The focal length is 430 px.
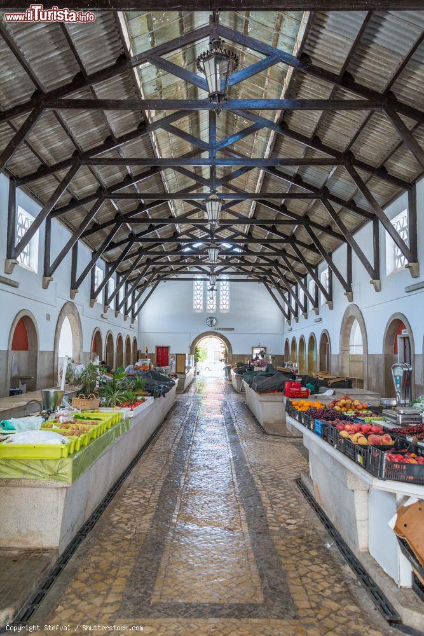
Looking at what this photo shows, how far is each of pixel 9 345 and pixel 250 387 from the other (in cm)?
591

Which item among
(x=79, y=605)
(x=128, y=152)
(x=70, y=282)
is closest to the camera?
(x=79, y=605)

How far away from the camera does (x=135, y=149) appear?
9945 mm

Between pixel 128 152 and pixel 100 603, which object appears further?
pixel 128 152

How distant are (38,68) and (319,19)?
13.2ft

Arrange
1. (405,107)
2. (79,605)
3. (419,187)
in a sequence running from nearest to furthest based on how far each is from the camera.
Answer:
1. (79,605)
2. (405,107)
3. (419,187)

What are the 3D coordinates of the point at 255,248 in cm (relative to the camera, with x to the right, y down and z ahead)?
(195, -309, 1911)

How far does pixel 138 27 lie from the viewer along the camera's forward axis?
6430 millimetres

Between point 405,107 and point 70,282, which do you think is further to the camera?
point 70,282

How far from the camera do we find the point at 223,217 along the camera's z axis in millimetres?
17422

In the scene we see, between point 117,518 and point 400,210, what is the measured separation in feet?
26.0

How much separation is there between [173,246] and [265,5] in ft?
49.9

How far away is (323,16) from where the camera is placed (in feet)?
19.1

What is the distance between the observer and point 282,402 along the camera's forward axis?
9.30 meters

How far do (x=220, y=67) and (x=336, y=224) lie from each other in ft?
27.1

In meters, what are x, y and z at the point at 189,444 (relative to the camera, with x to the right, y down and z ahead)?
(-0.41, 2.26, 7.66)

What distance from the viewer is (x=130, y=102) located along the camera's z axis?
21.7 feet

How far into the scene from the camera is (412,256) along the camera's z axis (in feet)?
26.3

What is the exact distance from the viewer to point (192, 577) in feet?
10.5

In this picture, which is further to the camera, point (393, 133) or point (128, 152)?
point (128, 152)

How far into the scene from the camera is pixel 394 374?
194 inches

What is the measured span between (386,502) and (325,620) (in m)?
0.89

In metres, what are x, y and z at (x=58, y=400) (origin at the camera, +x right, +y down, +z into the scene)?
(-1.87, 1.01, 5.21)
